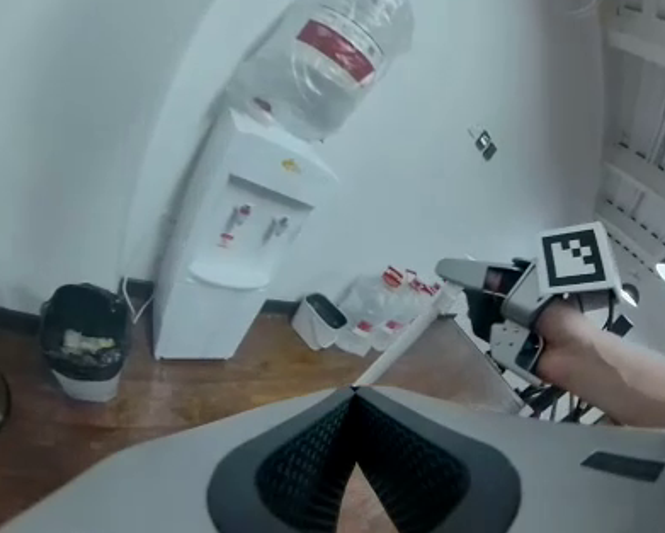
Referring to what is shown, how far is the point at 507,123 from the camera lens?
3.759ft

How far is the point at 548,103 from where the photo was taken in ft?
3.743

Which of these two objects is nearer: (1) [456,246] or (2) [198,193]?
(2) [198,193]

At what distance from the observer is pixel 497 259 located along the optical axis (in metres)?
2.260

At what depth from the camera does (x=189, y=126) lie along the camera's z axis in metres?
0.659

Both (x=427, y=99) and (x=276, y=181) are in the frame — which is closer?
(x=276, y=181)

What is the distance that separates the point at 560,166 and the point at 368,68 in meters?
2.324

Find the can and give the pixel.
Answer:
(87, 338)

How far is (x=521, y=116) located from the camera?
114.2 cm

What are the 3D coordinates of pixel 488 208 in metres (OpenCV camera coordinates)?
(1.123, -0.411, 1.608)

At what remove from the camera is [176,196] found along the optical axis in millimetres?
782

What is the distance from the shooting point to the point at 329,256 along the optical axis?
126.8 cm

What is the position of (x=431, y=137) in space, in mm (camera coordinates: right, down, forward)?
(446, -594, 1030)

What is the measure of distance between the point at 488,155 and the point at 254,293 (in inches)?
57.58

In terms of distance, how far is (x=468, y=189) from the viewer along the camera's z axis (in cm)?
138.3

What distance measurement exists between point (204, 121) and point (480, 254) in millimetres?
2176

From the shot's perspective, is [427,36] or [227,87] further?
[427,36]

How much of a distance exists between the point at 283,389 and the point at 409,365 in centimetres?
99.7
